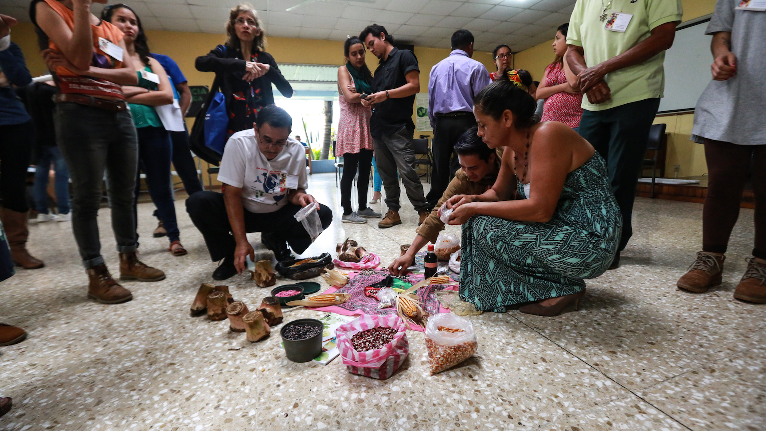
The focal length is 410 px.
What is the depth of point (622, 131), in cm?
217.4
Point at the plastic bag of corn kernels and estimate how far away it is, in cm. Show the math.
Position in the image: (449, 341)
Endpoints: (439, 372), (457, 315)
Apparent span = √((457 - 439)² + (372 - 315)²) = 60 px
Physical span ≈ 21.1 cm
Distance from the camera = focal length · physical span / apparent span = 410 · 21.1 / 60 = 144.2 cm
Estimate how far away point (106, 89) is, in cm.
198.7
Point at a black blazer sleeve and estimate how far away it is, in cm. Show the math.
Position in the image: (218, 62)
Endpoints: (194, 60), (244, 64)
Apparent span = √((244 - 194)² + (64 - 60)²) = 50 px
Physical span ≈ 31.3 cm
Distance from the camera = focal length · physical span / apparent span = 410 · 31.3 / 50 = 256.7 cm
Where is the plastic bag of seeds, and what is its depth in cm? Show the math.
Position in the image: (378, 355)
Endpoints: (338, 347), (409, 343)
Apparent span = √((409 - 338)² + (347 - 343)²) = 71 px
Physical span ≈ 25.2 cm
Distance from the camera = focal length · physical span / apparent span = 410 · 25.2 / 71 = 145.5 cm
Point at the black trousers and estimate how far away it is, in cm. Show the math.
Position in the image: (622, 149)
Endpoints: (620, 106), (623, 248)
Apparent span = √((623 - 620)² + (248 - 106)²) = 142 px
Physical span ≈ 76.8 cm
Distance from the camera = focal length · physical span / apparent span = 410 · 76.8 / 142 = 221.7 cm
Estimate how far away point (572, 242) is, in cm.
166.9
